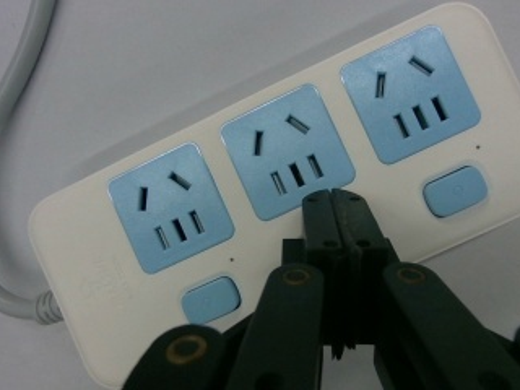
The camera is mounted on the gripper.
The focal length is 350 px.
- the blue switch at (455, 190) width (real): 0.5in
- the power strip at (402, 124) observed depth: 4.3in
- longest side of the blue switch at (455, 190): 0.7in
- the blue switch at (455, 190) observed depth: 4.2in
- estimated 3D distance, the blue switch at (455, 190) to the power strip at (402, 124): 1.0in
